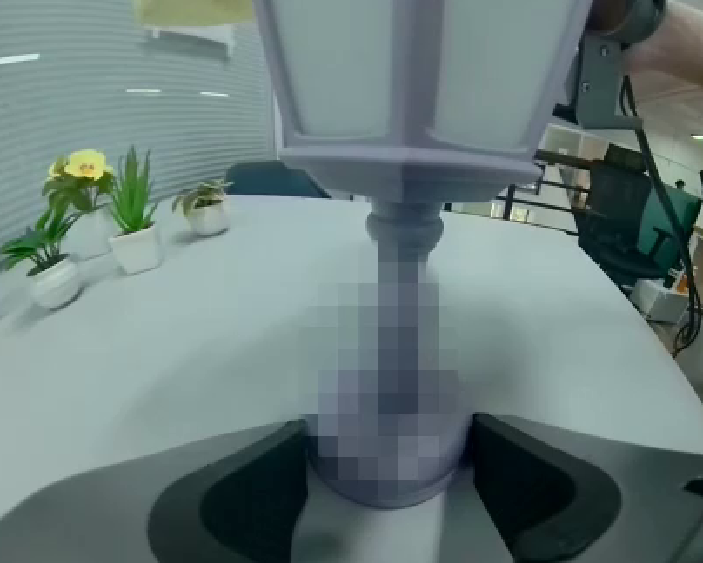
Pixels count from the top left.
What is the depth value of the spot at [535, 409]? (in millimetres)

Approximately 108 mm

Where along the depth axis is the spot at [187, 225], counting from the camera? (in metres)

Approximately 0.435 m

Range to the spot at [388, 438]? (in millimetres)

Approximately 79 mm

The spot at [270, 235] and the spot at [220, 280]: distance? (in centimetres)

Approximately 13.1 cm

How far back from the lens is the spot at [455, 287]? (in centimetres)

Approximately 22.4 cm

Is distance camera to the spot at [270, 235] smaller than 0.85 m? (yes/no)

Yes

